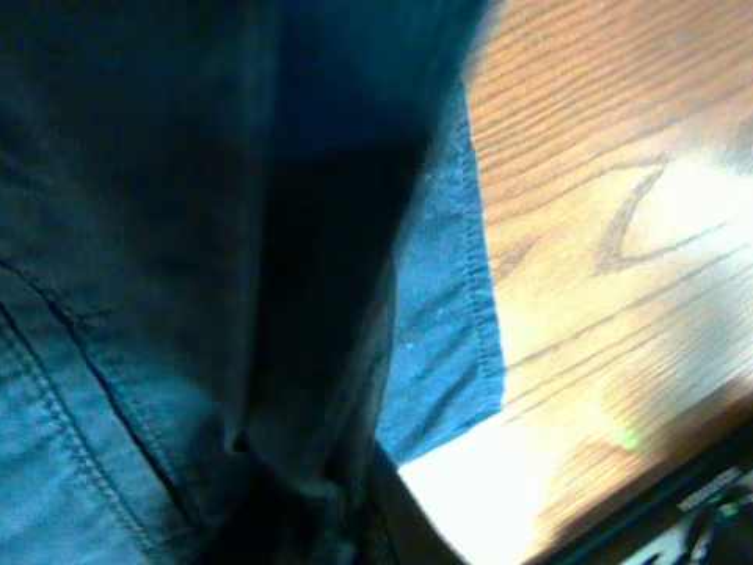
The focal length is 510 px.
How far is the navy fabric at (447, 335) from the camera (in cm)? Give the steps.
Physical span ≈ 15.2 cm
Edges: (436, 447), (470, 130)
Span in pixels = √((470 - 436)² + (447 - 130)²) = 319 px
Distance = focal length × physical span / span in pixels = 510 × 15.2 / 319 = 24.3 cm
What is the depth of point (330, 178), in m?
0.20
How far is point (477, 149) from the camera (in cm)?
22.0
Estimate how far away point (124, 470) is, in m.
0.20
